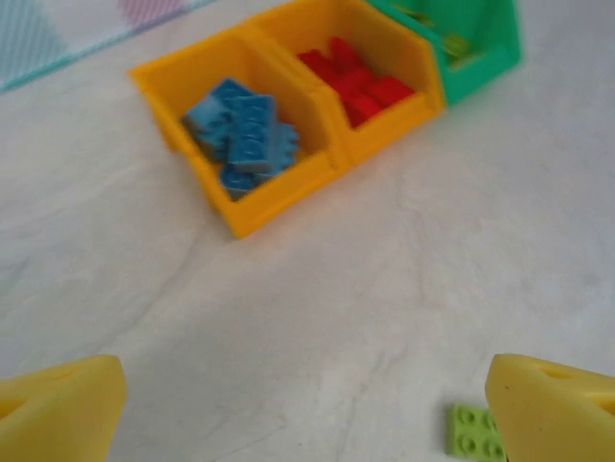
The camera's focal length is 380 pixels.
Query: If only the left half of the picture were kept, would the lime green lego @ [475, 440] be cropped out?
Result: yes
Query: Would a robot that believes the lime green lego @ [475, 440] is further left than the blue brick @ [253, 143] in this view be mistaken?
Result: yes
